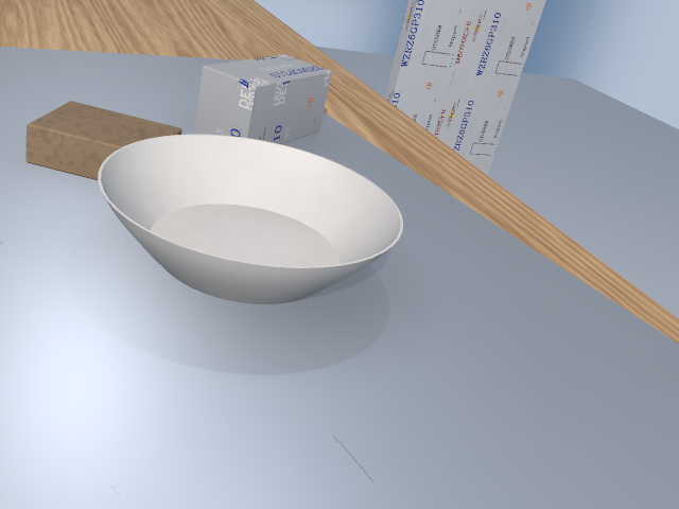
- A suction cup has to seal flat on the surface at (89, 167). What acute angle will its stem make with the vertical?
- ~90 deg.
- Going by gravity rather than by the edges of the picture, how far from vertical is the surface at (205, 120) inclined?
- ~0 deg.
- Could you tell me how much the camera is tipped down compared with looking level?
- ~27 deg.
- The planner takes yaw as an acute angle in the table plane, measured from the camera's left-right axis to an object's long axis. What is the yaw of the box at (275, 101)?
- ~60 deg.
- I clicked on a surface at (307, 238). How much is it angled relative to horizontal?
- ~0 deg.
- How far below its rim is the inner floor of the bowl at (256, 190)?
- ~25mm.
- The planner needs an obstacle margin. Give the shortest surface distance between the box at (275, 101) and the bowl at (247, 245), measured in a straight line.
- ~55mm.
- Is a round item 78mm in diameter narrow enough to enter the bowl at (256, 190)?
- Yes.
